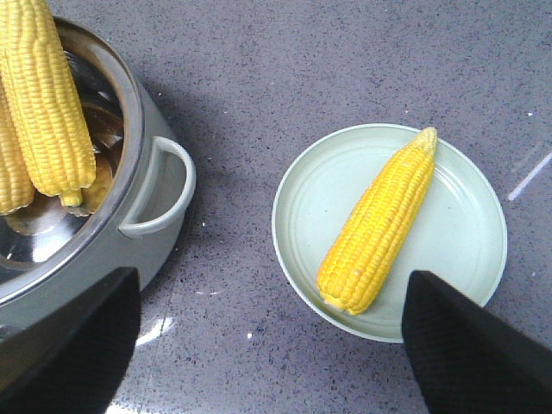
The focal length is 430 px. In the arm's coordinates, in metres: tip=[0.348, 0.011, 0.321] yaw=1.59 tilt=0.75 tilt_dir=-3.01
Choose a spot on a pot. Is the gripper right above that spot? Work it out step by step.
Pot: at (50, 263)
Spot straight below the gripper: (299, 342)
Offset right in the picture ≈ -0.149 m
Offset up in the picture ≈ 0.040 m
Picture right, in the arm's axes = (cos(yaw), sin(yaw)) = (cos(1.59), sin(1.59)) = (-0.019, 1.000)
Picture up, in the arm's axes = (-sin(yaw), cos(yaw)) = (-1.000, -0.019)
Move = offset right * picture right + offset up * picture up = -0.149 * (-0.019, 1.000) + 0.040 * (-1.000, -0.019) = (-0.037, -0.150) m
Goal = tip + move = (0.348, 0.011) + (-0.037, -0.150) = (0.311, -0.139) m
Length of the move = sqrt((-0.037)^2 + (-0.150)^2) = 0.154 m
Lined up (within 0.02 m)? 0.154 >= 0.02, so no
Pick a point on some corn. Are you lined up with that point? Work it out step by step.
Corn: at (354, 271)
Spot straight below the gripper: (299, 342)
Offset right in the picture ≈ 0.043 m
Offset up in the picture ≈ 0.050 m
Picture right, in the arm's axes = (cos(yaw), sin(yaw)) = (cos(1.59), sin(1.59)) = (-0.019, 1.000)
Picture up, in the arm's axes = (-sin(yaw), cos(yaw)) = (-1.000, -0.019)
Move = offset right * picture right + offset up * picture up = 0.043 * (-0.019, 1.000) + 0.050 * (-1.000, -0.019) = (-0.051, 0.042) m
Goal = tip + move = (0.348, 0.011) + (-0.051, 0.042) = (0.297, 0.053) m
Length of the move = sqrt((-0.051)^2 + 0.042^2) = 0.066 m
Lined up (within 0.02 m)? 0.066 >= 0.02, so no
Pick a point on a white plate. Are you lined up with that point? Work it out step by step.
White plate: at (457, 236)
Spot straight below the gripper: (299, 342)
Offset right in the picture ≈ 0.141 m
Offset up in the picture ≈ 0.090 m
Picture right, in the arm's axes = (cos(yaw), sin(yaw)) = (cos(1.59), sin(1.59)) = (-0.019, 1.000)
Picture up, in the arm's axes = (-sin(yaw), cos(yaw)) = (-1.000, -0.019)
Move = offset right * picture right + offset up * picture up = 0.141 * (-0.019, 1.000) + 0.090 * (-1.000, -0.019) = (-0.093, 0.139) m
Goal = tip + move = (0.348, 0.011) + (-0.093, 0.139) = (0.255, 0.150) m
Length of the move = sqrt((-0.093)^2 + 0.139^2) = 0.167 m
Lined up (within 0.02 m)? 0.167 >= 0.02, so no
